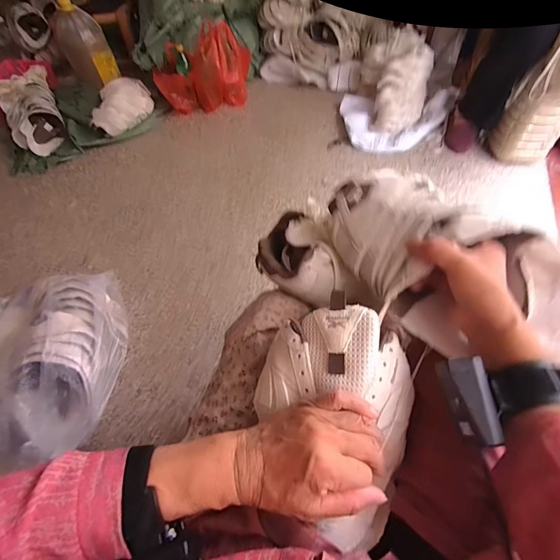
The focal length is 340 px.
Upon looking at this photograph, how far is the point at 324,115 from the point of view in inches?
56.99

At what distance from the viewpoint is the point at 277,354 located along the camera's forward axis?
0.34 meters

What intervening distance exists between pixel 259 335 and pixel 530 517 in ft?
0.93

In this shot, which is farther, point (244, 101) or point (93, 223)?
point (244, 101)

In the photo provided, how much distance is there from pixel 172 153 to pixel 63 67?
0.93 metres

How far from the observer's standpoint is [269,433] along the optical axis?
0.29m

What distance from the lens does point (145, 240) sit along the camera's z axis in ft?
3.61

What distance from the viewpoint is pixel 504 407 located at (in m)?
0.27

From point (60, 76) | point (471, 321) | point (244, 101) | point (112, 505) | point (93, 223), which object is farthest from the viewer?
point (60, 76)

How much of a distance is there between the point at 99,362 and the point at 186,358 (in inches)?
7.82

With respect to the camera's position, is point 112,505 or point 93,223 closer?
point 112,505

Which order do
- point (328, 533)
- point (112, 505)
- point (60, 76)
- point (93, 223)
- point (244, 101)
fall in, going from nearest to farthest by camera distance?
point (112, 505)
point (328, 533)
point (93, 223)
point (244, 101)
point (60, 76)

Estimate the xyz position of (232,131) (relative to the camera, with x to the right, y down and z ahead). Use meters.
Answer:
(-0.203, -0.631, 1.438)

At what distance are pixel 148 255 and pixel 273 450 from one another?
3.009 feet

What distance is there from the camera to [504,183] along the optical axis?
118.1 centimetres

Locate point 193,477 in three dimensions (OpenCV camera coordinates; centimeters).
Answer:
(-6.8, 15.5, 26.6)

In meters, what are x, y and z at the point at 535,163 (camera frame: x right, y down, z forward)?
(0.908, -0.413, 1.207)

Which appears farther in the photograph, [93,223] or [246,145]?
[246,145]

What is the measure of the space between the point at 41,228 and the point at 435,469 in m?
1.29

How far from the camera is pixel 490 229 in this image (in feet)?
1.11

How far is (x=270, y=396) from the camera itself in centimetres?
33.5

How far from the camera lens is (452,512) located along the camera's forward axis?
0.29 m

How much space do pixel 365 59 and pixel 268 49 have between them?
1.709 feet
